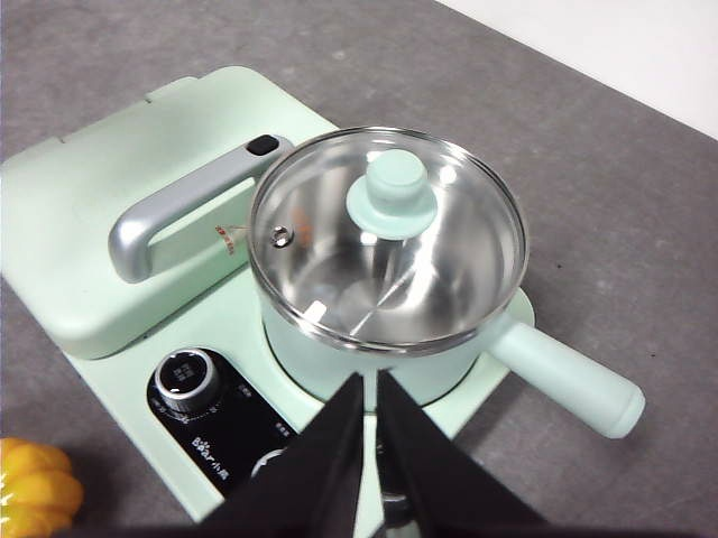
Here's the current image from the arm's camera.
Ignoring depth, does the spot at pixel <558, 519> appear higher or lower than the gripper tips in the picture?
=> The spot at pixel <558, 519> is lower in the picture.
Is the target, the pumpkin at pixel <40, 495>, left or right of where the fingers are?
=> Going by the photo, left.
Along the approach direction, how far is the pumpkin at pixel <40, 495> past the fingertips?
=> 0.112 m.
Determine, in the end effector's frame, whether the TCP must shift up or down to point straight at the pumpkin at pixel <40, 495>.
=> It's down in the gripper's frame.
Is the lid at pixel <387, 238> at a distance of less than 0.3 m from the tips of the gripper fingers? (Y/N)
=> Y
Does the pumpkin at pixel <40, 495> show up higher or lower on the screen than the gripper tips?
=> The pumpkin at pixel <40, 495> is lower in the image.
